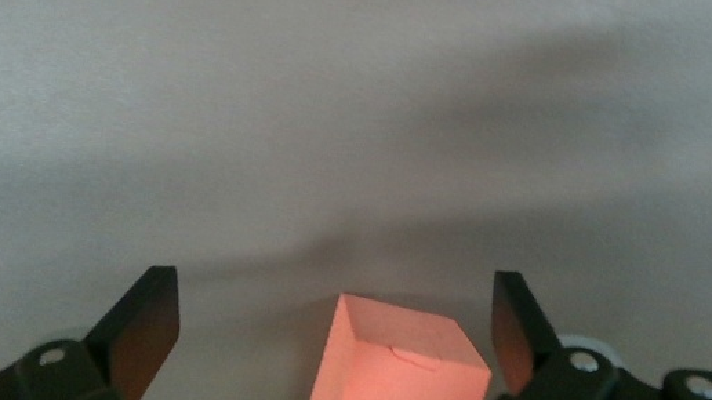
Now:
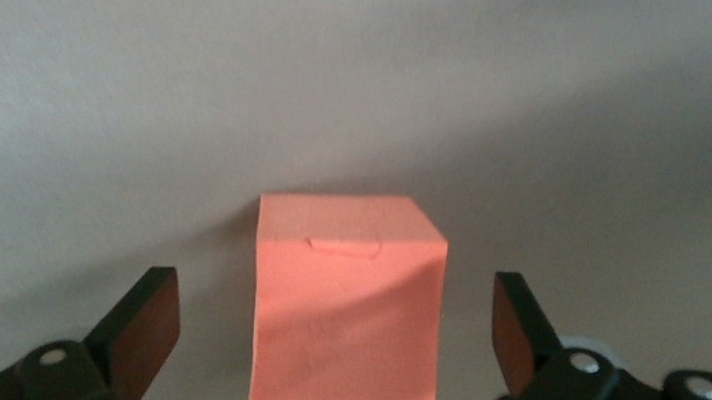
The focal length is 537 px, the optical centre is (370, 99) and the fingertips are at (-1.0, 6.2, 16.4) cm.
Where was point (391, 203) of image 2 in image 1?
[443, 324]
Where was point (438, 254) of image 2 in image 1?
[482, 381]
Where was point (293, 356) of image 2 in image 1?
out of view
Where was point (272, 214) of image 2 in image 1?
[351, 314]
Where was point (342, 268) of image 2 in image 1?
[411, 377]
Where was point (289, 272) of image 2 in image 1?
[368, 368]
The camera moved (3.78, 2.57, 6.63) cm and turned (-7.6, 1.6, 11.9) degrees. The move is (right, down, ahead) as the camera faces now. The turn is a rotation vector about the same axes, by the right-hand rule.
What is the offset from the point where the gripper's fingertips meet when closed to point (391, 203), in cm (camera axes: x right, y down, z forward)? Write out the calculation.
In image 1: (443, 324)
Lens distortion: small
Without the rotation = (443, 324) rotated by (7.6, -1.6, -11.9) degrees = (461, 227)
Parallax in x = 461 - 391 = 70 px
Pixels from centre = 461 - 370 = 91 px
Depth = (focal length × move right - pixels from centre × move ahead) / parallax = (537 × 3.78 - 91 × 6.63) / 70 = (2029.86 - 603.33) / 70 = 1426.53 / 70 = 20.4 cm
Right of the camera = (x - centre x) × depth / focal length = (391 - 370) × 20.4 / 537 = 0.8 cm
Down from the camera = (y - centre y) × depth / focal length = (203 - 99) × 20.4 / 537 = 4.0 cm
From the fingertips = (right, down, depth) - fingertips = (0.8, 4.0, 20.4) - (-1.0, 6.2, 16.4) = (1.8, -2.2, 4.0) cm
Would closing now pinch that exact spot? no
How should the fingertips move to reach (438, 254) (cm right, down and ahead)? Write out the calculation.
In image 1: (482, 381)
Lens distortion: small
Without the rotation = (482, 381) rotated by (7.6, -1.6, -11.9) degrees = (506, 269)
Parallax in x = 506 - 438 = 68 px
Pixels from centre = 506 - 370 = 136 px
Depth = (focal length × move right - pixels from centre × move ahead) / parallax = (537 × 3.78 - 136 × 6.63) / 68 = (2029.86 - 901.68) / 68 = 1128.18 / 68 = 16.6 cm
Right of the camera = (x - centre x) × depth / focal length = (438 - 370) × 16.6 / 537 = 2.1 cm
Down from the camera = (y - centre y) × depth / focal length = (254 - 99) × 16.6 / 537 = 4.8 cm
From the fingertips = (right, down, depth) - fingertips = (2.1, 4.8, 16.6) - (-1.0, 6.2, 16.4) = (3.1, -1.4, 0.2) cm
Would closing now pinch that exact spot? maybe
